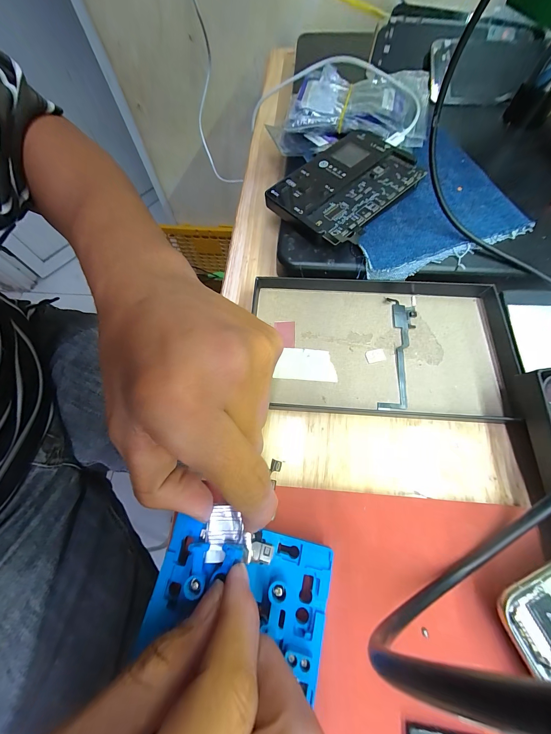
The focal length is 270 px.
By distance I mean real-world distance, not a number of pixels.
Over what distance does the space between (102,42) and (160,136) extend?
0.129 metres

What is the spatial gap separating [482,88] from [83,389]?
0.499 meters

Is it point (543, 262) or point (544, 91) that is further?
point (544, 91)

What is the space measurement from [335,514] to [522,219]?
24.2 cm

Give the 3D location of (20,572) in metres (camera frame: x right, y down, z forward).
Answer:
(-0.273, 0.220, 0.289)

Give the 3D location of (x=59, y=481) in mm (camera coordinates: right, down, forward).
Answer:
(-265, 141, 330)

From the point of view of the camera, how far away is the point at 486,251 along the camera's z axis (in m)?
0.191

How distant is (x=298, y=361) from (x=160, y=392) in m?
0.120

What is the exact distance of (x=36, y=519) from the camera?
30.5cm

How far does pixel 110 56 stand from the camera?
0.435 metres

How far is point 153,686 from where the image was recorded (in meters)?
0.088

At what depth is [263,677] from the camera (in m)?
0.086

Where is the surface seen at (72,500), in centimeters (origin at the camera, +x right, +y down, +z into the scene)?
(-25.2, 16.6, 33.4)

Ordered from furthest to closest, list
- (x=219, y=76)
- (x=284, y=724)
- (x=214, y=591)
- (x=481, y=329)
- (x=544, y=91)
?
(x=219, y=76) → (x=544, y=91) → (x=481, y=329) → (x=214, y=591) → (x=284, y=724)

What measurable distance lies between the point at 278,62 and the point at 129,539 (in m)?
0.658

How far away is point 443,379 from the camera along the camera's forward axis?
0.587ft

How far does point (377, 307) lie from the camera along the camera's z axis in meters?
0.202

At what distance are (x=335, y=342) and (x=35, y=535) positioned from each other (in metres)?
0.394

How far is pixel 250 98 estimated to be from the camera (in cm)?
47.1

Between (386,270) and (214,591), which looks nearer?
(214,591)

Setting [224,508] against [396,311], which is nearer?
[224,508]

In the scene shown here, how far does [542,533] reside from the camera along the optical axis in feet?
0.452

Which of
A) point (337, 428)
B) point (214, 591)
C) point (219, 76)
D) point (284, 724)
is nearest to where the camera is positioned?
point (284, 724)
